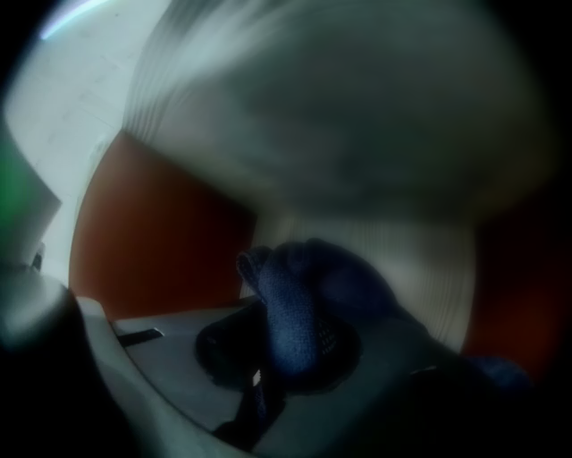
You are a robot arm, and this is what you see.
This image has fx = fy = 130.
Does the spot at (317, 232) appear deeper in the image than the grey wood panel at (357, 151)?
Yes

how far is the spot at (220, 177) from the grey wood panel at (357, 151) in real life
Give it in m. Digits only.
0.080

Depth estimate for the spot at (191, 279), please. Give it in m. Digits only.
0.081

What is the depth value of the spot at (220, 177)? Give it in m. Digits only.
0.082

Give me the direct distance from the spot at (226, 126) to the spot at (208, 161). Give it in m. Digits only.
0.030

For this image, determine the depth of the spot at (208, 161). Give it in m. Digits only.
0.067

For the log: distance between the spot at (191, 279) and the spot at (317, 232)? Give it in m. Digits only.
0.103

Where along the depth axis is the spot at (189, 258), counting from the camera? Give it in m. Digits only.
0.080

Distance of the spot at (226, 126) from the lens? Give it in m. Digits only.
0.045

